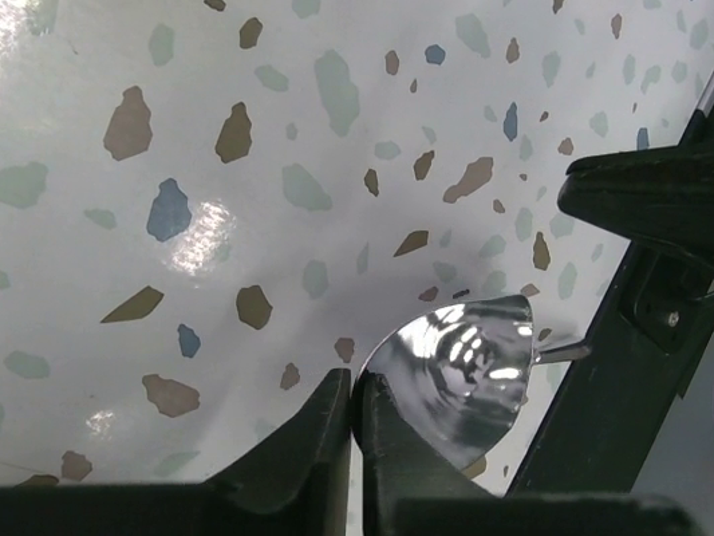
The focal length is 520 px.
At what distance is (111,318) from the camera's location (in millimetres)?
160

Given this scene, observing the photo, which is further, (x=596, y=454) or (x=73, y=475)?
(x=596, y=454)

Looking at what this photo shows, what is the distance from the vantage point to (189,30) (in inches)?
6.27

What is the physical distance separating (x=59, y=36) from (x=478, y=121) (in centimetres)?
15.1

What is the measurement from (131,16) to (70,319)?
8.7 centimetres

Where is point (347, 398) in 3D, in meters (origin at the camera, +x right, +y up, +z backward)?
(-0.002, -0.030, -0.118)

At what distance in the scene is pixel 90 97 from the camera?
0.490 ft

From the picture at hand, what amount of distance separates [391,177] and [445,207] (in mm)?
30

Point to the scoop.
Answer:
(465, 390)

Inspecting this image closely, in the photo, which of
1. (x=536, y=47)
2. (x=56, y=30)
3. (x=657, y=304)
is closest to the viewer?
(x=56, y=30)

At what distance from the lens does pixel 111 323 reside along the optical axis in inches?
6.32

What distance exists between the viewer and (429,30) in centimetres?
20.1

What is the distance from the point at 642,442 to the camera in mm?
327

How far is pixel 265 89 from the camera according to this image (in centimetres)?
17.3

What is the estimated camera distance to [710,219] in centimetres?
7.7

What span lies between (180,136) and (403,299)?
10.5 cm

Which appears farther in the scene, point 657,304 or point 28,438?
point 657,304

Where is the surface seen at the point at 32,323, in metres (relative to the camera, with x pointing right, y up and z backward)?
(-0.091, -0.016, -0.150)
